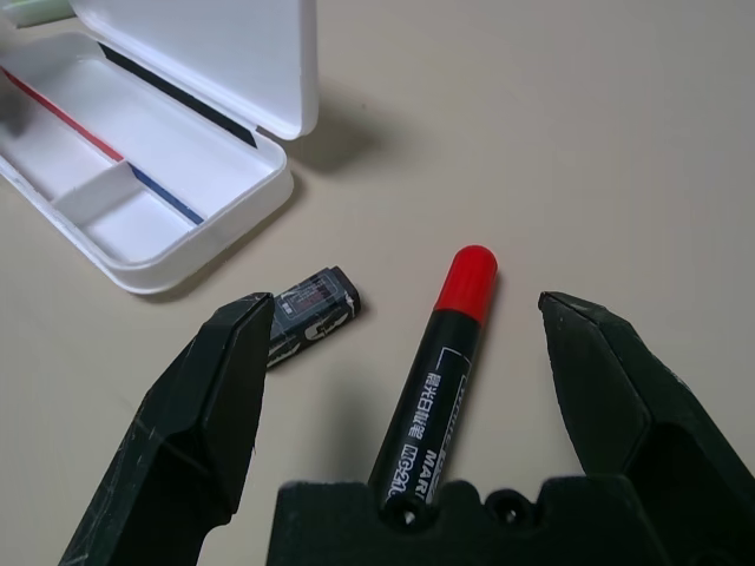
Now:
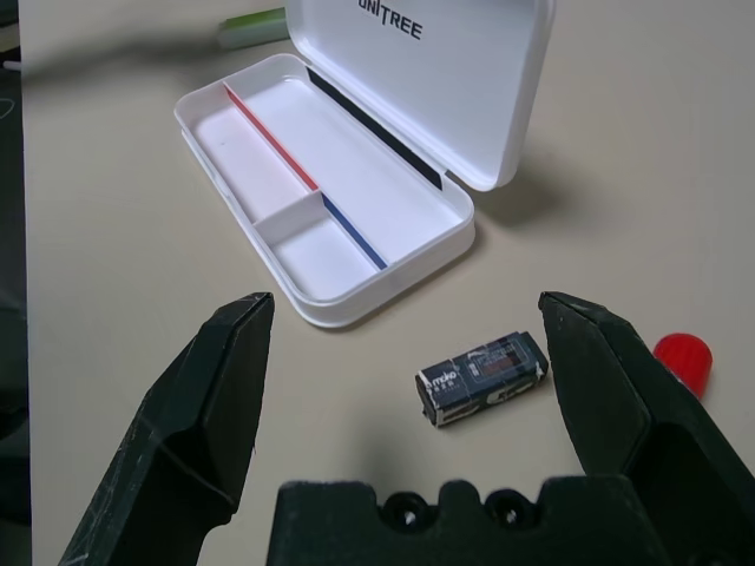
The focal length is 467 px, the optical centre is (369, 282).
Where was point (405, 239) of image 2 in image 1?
[221, 200]
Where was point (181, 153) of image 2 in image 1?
out of view
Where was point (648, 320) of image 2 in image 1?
[447, 240]
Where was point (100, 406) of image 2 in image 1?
out of view
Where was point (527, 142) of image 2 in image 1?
[339, 96]
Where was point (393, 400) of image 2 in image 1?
hidden
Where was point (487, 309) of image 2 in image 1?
[305, 254]
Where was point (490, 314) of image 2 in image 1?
[308, 258]
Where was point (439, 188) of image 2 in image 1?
[251, 144]
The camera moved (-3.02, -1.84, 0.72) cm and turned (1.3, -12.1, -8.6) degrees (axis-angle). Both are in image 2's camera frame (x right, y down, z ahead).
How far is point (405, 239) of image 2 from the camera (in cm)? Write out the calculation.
Match in image 1: (221, 200)
Lens distortion: small
Without the rotation = (221, 200) rotated by (-1.3, 12.1, 8.6) degrees = (337, 201)
Parallax in x = 337 − 405 = -68 px
Pixels from centre = 337 − 369 = -32 px
Depth = (focal length × move right − pixels from centre × move ahead) ÷ parallax = (467 × (-3.02) − (-32) × 0.72) ÷ (-68) = (-1410.34 − (-23.04)) ÷ (-68) = -1387.3 ÷ (-68) = 20.4 cm
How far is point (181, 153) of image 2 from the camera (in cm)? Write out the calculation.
Match in image 1: out of view, so can't triangulate
Estimated depth ≈ 27.6 cm
